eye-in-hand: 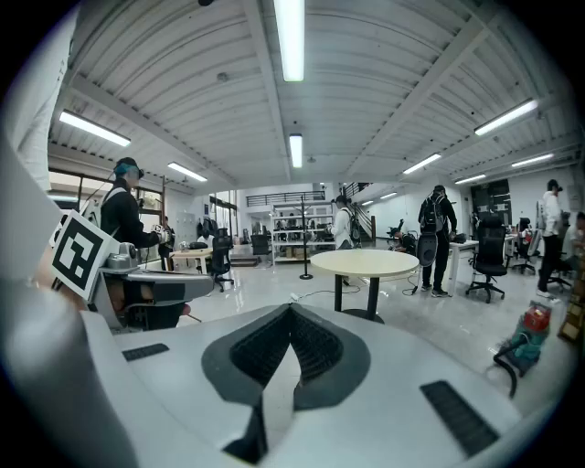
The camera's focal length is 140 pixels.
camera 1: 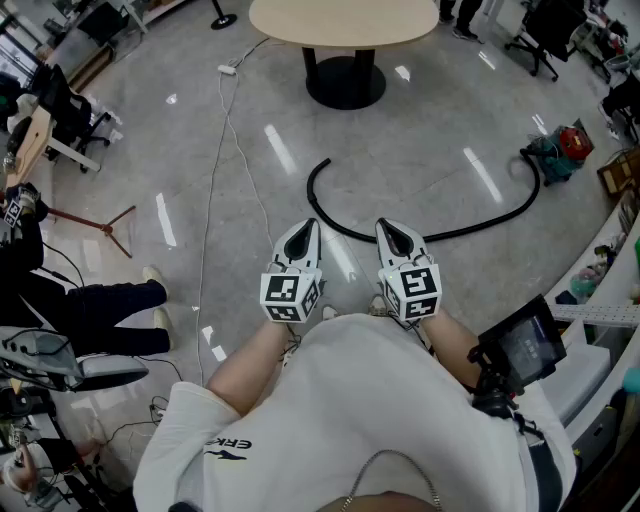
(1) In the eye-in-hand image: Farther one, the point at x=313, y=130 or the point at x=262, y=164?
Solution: the point at x=262, y=164
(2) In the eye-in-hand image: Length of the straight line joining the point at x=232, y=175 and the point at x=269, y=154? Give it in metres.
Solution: 1.5 m
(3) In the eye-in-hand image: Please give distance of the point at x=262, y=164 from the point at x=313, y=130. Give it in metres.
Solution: 1.7 m
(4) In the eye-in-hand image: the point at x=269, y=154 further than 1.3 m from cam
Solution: yes
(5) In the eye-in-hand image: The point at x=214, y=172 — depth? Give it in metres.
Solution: 3.1 m
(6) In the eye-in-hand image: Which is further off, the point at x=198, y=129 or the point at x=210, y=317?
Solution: the point at x=198, y=129
